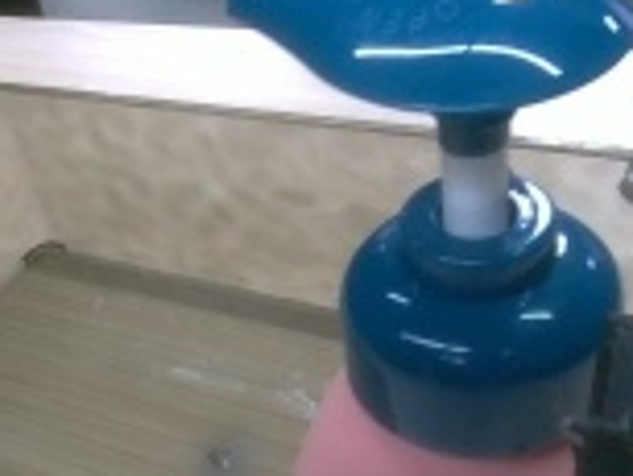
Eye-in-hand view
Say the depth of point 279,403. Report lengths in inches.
Approximately 11.3 in.
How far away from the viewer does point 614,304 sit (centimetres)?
Somewhere near 12.4 cm.
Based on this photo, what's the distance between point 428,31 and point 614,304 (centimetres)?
It's about 4.7 cm.
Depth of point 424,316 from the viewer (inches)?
I'd say 4.7 in.
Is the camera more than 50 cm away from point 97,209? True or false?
False.
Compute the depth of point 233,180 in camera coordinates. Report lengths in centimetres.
30.4 cm or so.
